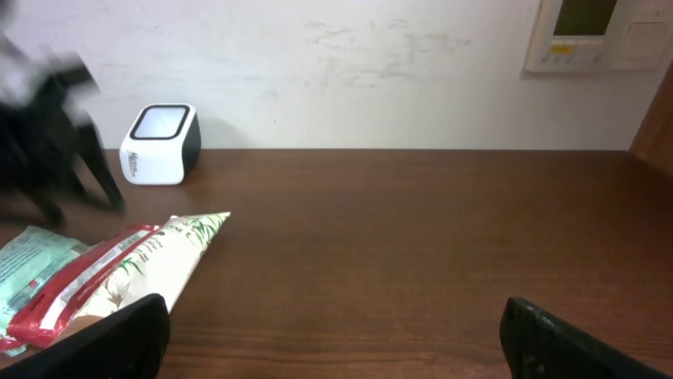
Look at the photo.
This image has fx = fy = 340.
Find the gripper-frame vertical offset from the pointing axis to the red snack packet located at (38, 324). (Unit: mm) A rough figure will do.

down: 138

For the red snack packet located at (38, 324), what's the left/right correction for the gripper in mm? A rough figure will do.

left: 234

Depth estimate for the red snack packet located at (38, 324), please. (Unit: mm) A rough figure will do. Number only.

267

